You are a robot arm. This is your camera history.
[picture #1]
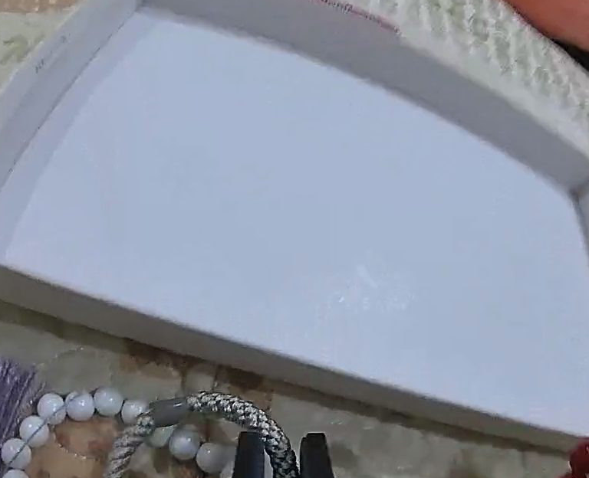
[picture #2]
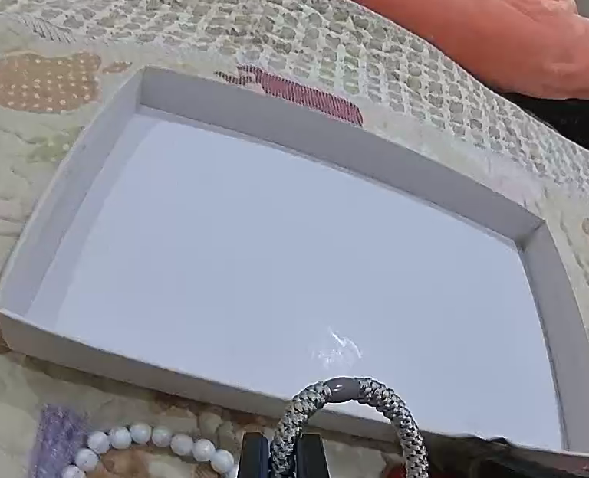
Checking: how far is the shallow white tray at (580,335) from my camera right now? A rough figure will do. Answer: 29 cm.
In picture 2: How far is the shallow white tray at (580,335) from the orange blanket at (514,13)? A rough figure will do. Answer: 52 cm.
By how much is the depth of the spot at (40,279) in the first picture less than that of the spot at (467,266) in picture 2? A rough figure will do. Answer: 21 cm.
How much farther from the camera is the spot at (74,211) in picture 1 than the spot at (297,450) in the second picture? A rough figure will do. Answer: 5 cm.
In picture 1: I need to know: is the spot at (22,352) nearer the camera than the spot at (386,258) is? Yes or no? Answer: Yes.
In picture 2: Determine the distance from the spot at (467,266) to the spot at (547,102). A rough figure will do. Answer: 51 cm.
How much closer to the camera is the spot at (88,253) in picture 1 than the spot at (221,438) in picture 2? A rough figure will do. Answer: 3 cm.
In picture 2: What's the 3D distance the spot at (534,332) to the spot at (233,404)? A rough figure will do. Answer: 24 cm.
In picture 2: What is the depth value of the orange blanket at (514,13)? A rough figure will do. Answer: 59 cm.
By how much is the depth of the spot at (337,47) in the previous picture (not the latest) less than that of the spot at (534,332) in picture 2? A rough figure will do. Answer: 4 cm.
